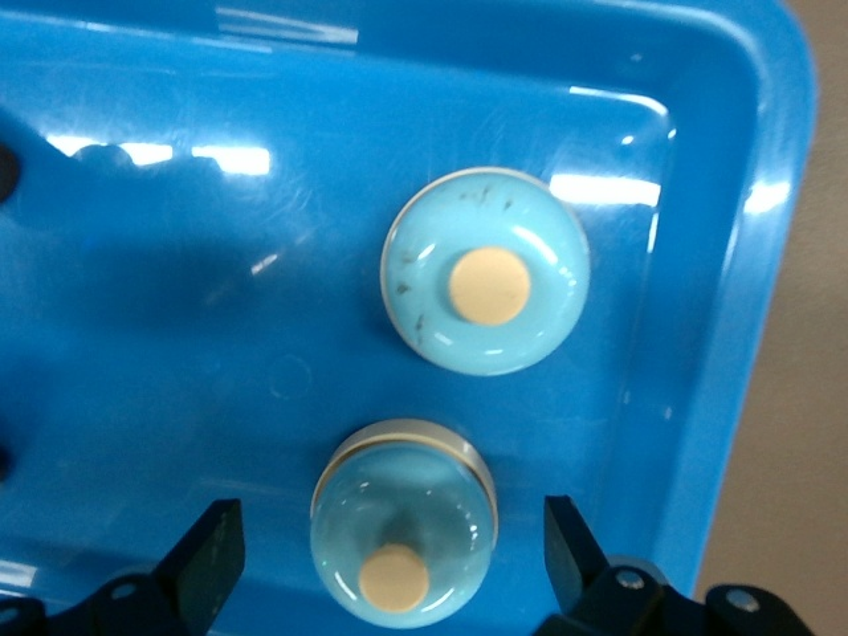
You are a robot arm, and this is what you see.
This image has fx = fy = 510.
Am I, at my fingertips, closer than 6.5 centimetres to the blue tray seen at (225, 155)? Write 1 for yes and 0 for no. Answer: 0
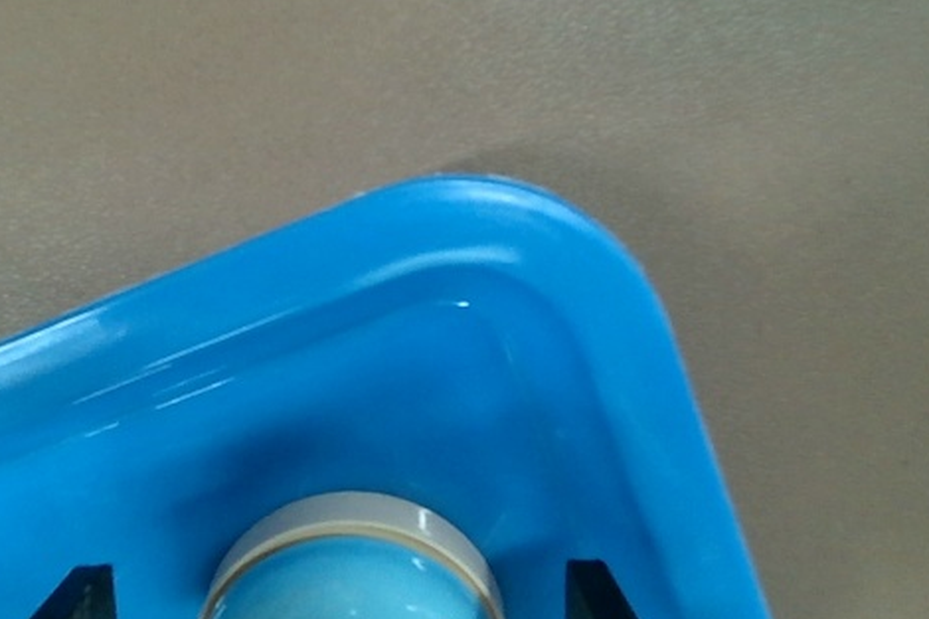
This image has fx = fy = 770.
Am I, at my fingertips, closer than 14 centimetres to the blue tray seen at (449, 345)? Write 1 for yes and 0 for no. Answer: 1
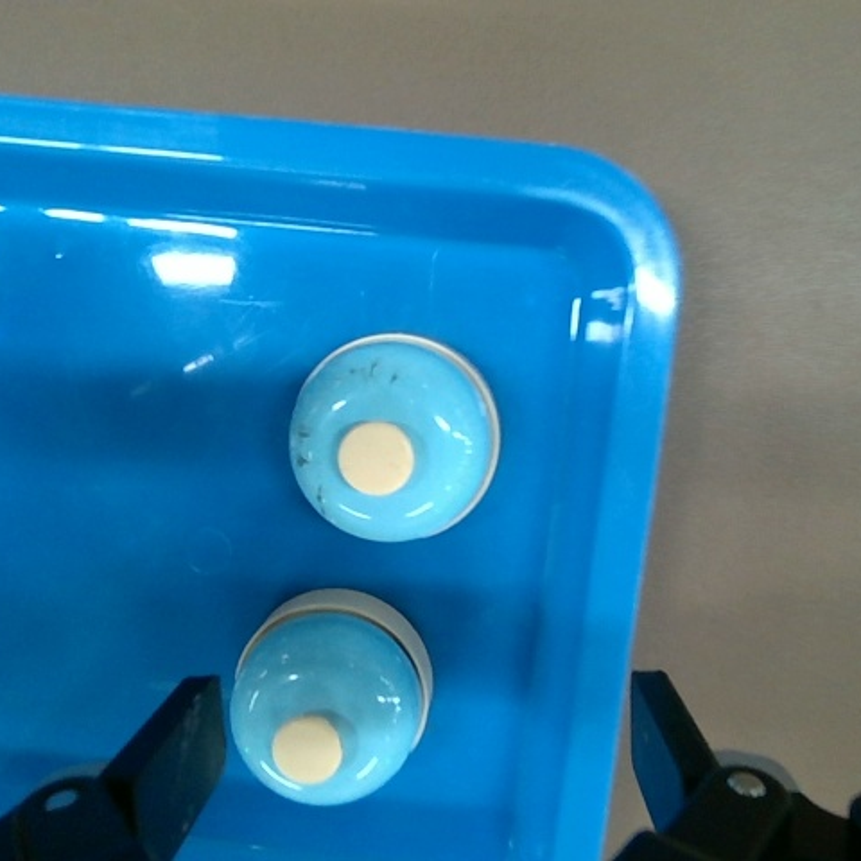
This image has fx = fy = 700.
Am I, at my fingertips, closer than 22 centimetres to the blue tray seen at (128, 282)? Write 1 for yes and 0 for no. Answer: 1
